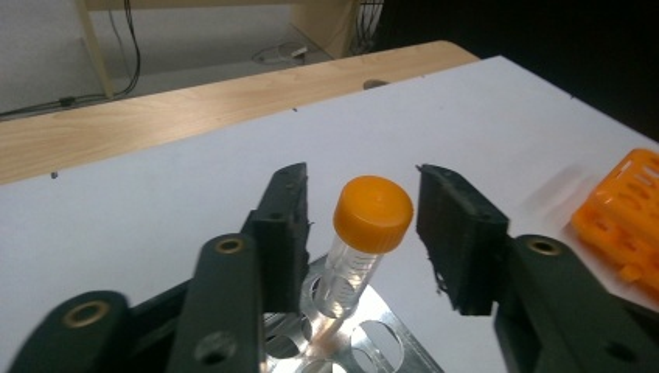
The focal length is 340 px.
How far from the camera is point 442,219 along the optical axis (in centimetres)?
9.2

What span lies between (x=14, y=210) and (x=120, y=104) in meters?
0.15

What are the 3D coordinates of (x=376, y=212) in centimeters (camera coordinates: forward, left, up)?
(8.8, -1.2, -0.7)

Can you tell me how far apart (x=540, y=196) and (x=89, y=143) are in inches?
15.86

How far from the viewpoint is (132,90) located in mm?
1391

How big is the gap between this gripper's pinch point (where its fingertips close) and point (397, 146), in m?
0.23

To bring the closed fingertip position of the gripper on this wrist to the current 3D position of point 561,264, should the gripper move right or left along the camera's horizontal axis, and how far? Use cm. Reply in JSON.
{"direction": "right", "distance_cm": 3.5}

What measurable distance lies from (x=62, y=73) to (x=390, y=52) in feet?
5.05

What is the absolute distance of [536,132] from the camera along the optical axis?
1.280 ft

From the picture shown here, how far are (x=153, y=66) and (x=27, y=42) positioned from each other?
578 millimetres

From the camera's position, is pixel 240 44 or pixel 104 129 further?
pixel 240 44

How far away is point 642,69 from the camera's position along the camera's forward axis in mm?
846

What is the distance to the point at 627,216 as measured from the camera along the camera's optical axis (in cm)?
24.1

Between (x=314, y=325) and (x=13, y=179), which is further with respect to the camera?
(x=13, y=179)

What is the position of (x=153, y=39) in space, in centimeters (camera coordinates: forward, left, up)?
(171.0, 89.9, 75.2)

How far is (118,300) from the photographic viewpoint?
0.06 metres

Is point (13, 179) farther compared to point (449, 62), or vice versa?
point (449, 62)

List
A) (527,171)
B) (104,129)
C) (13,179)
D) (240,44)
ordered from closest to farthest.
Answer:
(13,179)
(104,129)
(527,171)
(240,44)

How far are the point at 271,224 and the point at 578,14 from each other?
1208 millimetres

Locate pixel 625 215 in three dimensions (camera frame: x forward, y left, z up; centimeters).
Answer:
(24.1, -21.4, -2.1)

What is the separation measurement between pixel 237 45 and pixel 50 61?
83.2cm

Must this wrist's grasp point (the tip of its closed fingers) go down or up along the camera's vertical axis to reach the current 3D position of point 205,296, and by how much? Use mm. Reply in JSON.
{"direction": "down", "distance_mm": 17}

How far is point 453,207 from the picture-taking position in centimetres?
8.6

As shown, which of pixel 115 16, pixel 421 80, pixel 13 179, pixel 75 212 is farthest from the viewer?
pixel 115 16

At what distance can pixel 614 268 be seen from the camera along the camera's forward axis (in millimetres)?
264

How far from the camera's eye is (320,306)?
123 mm

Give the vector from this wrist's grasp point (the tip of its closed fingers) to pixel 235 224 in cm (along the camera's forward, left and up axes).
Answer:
(11.9, 7.4, -2.4)
